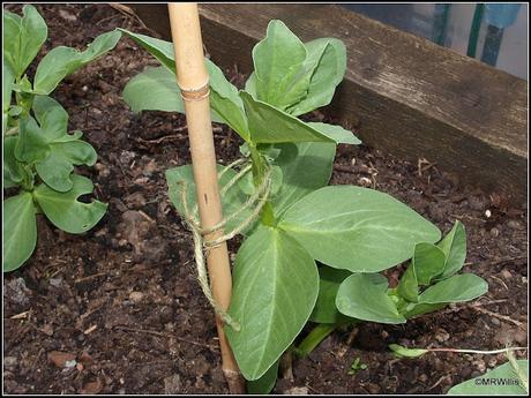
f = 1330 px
Question: For my lab report, what is the width of the bamboo cane at (203, 163)?
Answer: 0.9 cm

Question: For my lab report, what is the width of the green leaf at (357, 227)?
Options: 2.0 cm | 15.7 cm | 4.0 cm | 7.9 cm
Answer: 4.0 cm

Question: Find the real distance, not the image one, between the garden string at (217, 241) and the young seedling at (286, 201).
Options: 15.7 cm | 7.4 cm
Answer: 7.4 cm

